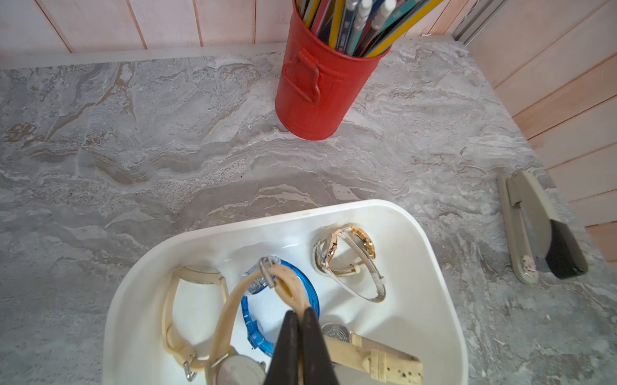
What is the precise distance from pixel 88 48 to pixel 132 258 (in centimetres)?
24.8

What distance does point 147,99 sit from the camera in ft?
0.777

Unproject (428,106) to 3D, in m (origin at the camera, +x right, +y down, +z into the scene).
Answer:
(0.209, -0.142, 0.360)

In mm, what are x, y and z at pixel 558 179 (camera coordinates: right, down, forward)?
(504, -32, 425)

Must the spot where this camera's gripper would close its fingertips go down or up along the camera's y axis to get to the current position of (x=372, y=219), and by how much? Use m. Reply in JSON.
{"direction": "up", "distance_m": 0.030}

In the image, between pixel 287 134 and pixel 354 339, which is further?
pixel 287 134

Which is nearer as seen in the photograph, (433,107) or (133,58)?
(133,58)

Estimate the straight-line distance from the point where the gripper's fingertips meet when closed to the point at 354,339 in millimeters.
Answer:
137

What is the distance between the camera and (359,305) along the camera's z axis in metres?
0.223

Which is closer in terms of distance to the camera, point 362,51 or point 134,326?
point 134,326

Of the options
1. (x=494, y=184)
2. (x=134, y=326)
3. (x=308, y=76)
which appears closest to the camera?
(x=134, y=326)

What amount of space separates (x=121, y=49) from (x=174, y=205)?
21.2 cm

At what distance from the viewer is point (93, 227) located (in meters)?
0.188

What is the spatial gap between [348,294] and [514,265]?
0.255 m

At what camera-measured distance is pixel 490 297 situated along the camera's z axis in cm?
27.4

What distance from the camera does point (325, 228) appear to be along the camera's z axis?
0.671ft

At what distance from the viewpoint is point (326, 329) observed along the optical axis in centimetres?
20.5

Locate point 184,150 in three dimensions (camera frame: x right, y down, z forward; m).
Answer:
(-0.126, -0.046, 0.229)

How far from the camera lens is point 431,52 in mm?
414

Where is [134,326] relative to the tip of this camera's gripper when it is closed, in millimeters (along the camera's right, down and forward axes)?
(-108, 27, 43)

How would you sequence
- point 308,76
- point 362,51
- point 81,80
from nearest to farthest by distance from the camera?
point 362,51, point 308,76, point 81,80

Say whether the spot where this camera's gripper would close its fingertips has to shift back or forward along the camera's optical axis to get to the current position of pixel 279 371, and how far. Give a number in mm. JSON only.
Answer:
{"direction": "back", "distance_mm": 33}

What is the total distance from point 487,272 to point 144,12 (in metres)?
0.516

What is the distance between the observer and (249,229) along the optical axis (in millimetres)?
161

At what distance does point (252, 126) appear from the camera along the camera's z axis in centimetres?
25.9

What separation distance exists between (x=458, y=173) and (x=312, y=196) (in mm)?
241

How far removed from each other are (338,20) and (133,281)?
20.6 centimetres
